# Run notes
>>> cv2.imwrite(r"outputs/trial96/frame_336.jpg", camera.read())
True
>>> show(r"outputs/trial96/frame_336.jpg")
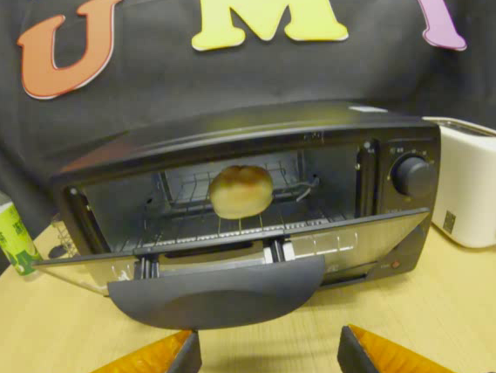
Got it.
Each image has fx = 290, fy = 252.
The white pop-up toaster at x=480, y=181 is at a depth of 249 millimetres.
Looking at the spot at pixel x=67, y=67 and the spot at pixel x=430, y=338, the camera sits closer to the spot at pixel x=430, y=338.
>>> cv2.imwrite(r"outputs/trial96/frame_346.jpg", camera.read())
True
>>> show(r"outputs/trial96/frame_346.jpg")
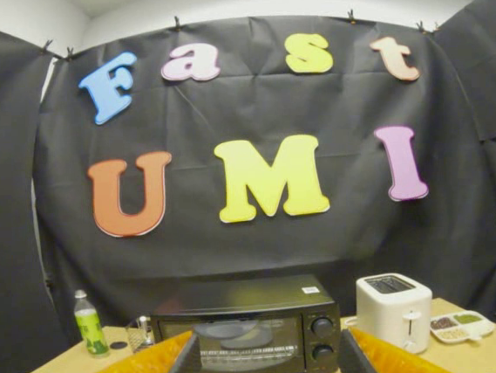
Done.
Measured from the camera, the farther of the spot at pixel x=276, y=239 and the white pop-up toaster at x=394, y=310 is the spot at pixel x=276, y=239.
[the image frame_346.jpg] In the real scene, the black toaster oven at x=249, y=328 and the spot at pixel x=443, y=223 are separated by 841 millimetres, point to point.
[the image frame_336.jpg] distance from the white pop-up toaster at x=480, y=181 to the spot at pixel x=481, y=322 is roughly 181 millimetres
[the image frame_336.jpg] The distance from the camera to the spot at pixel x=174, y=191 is 452 millimetres.
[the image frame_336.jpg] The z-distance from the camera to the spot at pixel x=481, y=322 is 177 millimetres.
